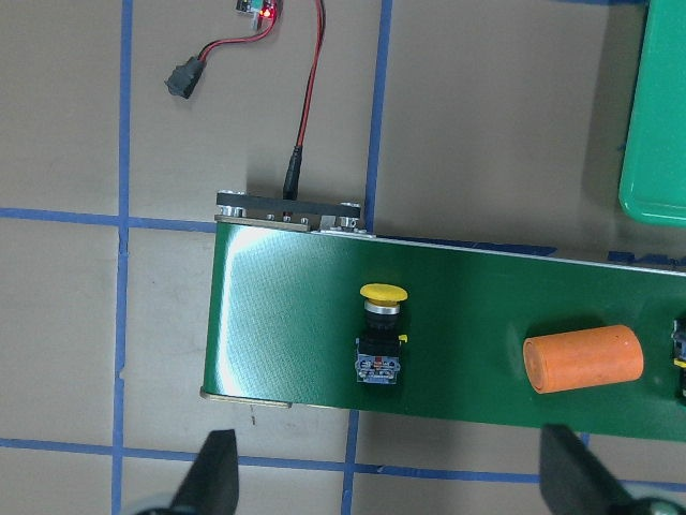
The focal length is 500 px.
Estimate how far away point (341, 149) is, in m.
0.478
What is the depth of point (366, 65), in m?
0.469
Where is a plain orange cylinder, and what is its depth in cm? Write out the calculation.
Pixel: (596, 356)
Endpoints: (579, 330), (587, 386)
Size in the image = sqrt((587 - 579)^2 + (386 - 330)^2) = 57 px
True size ≈ 4.6 cm
Depth = focal length * true size / size in the image = 500 * 4.6 / 57 = 40.4 cm
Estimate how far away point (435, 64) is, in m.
0.468
